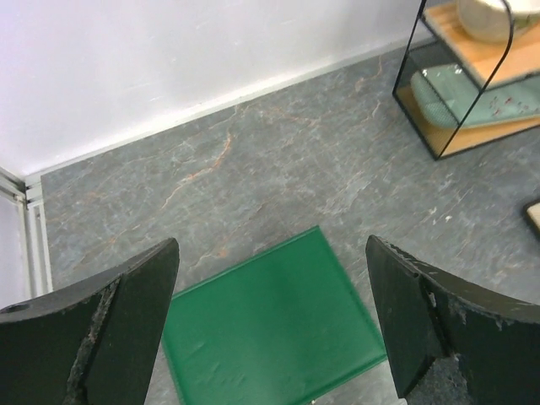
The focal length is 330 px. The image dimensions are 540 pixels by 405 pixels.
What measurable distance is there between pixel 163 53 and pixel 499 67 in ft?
1.51

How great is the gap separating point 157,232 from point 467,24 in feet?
1.72

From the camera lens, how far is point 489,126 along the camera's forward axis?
0.55 m

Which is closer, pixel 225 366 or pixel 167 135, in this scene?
pixel 225 366

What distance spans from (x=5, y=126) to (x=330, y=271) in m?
0.54

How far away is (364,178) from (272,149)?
0.16 metres

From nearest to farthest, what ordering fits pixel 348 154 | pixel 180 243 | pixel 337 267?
pixel 337 267 < pixel 180 243 < pixel 348 154

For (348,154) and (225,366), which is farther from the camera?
(348,154)

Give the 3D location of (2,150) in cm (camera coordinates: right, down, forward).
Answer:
(-45.2, -8.8, 54.2)

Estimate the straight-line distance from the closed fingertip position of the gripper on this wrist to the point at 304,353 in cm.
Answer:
25.8

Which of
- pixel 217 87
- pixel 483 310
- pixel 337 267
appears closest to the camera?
pixel 483 310

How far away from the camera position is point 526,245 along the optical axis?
0.48 meters

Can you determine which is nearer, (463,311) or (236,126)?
(463,311)

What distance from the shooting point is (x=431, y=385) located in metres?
0.09

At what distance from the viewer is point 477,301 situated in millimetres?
76

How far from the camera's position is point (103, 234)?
53.2 cm

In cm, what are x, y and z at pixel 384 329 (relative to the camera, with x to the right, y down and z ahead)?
(4.2, 4.8, 12.6)

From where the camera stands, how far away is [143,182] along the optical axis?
1.865ft

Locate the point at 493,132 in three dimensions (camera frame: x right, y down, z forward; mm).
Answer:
(365, -120, 548)

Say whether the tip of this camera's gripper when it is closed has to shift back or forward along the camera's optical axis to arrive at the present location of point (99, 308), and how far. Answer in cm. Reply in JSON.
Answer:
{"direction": "back", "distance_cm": 6.6}

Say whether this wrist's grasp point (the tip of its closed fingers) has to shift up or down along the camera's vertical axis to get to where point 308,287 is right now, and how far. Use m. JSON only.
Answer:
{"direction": "down", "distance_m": 0.080}

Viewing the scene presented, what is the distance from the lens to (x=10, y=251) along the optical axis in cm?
54.0

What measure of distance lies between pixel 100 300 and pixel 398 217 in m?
0.49

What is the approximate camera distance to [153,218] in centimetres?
53.9

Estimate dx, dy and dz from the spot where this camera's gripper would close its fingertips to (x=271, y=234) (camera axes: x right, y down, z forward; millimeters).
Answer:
(-4, 30, 364)

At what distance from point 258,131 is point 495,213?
1.339 feet

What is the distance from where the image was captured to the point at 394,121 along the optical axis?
1.924ft
